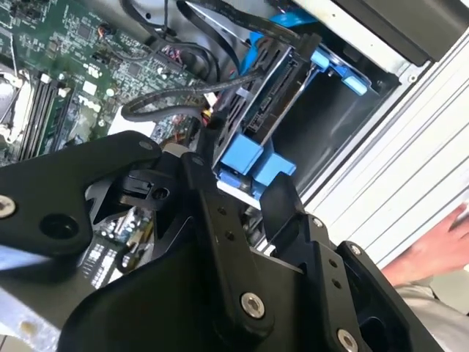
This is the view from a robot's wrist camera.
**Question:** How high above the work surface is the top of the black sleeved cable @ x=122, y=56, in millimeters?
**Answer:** Its top is 18mm up.

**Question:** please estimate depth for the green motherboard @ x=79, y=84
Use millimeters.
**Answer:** It's 327mm away.

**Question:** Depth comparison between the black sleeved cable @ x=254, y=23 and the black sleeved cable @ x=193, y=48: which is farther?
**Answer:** My answer is the black sleeved cable @ x=193, y=48.

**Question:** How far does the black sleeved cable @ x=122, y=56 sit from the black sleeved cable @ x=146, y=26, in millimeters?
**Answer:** About 41mm, straight-line.

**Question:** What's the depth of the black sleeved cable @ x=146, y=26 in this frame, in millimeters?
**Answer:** Around 296mm.

